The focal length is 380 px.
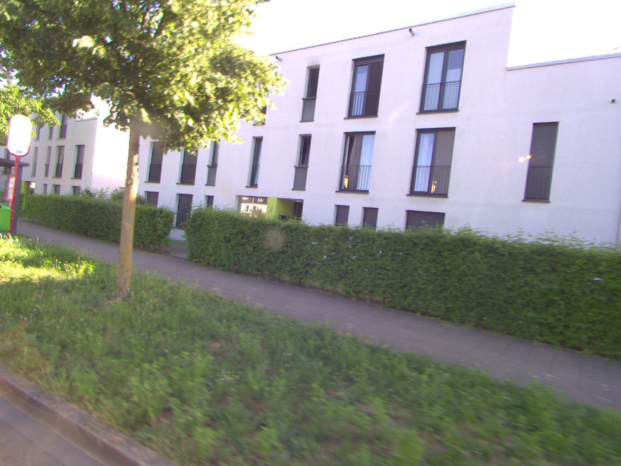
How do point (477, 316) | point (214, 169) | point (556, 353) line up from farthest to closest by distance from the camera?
point (214, 169) > point (477, 316) > point (556, 353)

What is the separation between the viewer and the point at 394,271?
7.65m

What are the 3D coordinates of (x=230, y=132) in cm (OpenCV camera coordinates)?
(-115, -140, 561)

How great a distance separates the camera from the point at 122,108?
4.35m

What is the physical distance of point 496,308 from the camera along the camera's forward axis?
21.1ft

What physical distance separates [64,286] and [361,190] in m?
11.0

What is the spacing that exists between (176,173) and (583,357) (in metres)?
20.1

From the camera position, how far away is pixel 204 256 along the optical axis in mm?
11189

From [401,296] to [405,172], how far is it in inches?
293

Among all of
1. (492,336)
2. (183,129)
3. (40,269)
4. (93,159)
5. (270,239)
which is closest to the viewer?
(183,129)

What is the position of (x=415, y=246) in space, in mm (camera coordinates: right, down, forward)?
(2037, 260, 7377)

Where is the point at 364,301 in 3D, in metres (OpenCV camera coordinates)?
(1.19, 1.45, 8.33)

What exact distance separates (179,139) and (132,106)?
112 centimetres

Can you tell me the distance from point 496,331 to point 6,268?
9.14 m

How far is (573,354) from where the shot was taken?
18.1 feet

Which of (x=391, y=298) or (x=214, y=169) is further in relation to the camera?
(x=214, y=169)

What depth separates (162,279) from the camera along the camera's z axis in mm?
7678

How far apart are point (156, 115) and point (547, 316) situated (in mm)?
6413

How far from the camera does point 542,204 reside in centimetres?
1139

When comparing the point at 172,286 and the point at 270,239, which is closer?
the point at 172,286

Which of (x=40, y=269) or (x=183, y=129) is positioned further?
(x=40, y=269)

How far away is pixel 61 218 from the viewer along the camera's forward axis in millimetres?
17155

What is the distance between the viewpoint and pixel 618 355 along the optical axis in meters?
5.44
